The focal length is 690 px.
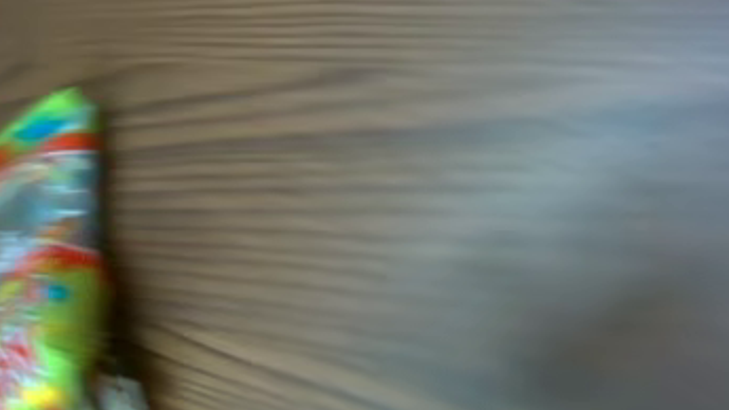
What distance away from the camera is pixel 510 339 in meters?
0.26

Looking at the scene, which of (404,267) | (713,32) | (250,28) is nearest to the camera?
(713,32)

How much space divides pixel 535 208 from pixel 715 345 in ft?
0.22

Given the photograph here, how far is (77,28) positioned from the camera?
325mm

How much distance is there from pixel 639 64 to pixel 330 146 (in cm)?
11.2

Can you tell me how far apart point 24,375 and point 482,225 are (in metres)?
0.18

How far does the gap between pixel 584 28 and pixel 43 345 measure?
0.736 feet

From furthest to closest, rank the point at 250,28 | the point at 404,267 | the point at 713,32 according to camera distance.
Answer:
the point at 250,28
the point at 404,267
the point at 713,32

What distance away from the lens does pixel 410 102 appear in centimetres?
26.9

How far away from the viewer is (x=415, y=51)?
0.880 ft

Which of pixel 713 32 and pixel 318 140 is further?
pixel 318 140

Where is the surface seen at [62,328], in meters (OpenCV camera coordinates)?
(-0.116, 0.048, 0.249)

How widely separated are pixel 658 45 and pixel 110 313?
250 mm

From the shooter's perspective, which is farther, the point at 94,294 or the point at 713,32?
the point at 94,294

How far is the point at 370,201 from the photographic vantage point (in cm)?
27.3

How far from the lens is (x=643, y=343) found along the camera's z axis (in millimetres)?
241

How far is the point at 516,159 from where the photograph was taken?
25.6 cm

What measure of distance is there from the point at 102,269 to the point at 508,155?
17.5 cm

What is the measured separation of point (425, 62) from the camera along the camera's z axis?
0.876ft

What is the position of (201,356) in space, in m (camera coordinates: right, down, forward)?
(-0.072, 0.067, 0.297)

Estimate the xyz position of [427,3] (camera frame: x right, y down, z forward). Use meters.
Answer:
(0.023, -0.077, 0.267)

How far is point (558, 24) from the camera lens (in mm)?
252

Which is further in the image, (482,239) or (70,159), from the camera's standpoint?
(70,159)
